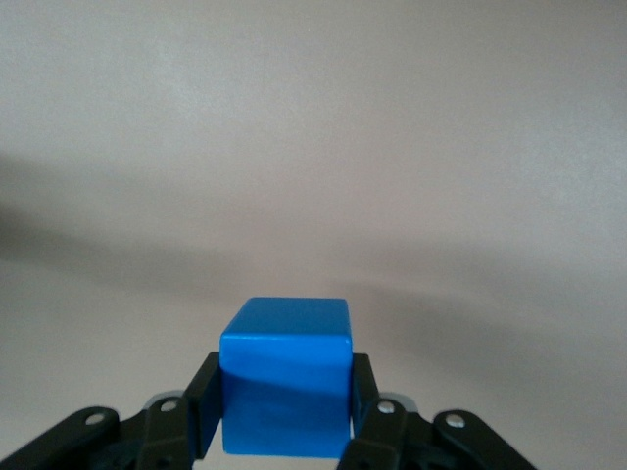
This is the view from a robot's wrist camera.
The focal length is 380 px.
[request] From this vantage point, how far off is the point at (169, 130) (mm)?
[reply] It's 335 mm away.
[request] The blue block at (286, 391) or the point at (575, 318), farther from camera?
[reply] The point at (575, 318) is further away.
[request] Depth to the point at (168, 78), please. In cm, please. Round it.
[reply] The depth is 33 cm.
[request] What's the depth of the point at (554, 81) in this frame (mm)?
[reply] Close to 306 mm.
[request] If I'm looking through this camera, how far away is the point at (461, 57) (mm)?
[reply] Roughly 308 mm.
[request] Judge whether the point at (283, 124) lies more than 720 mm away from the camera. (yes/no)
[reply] No
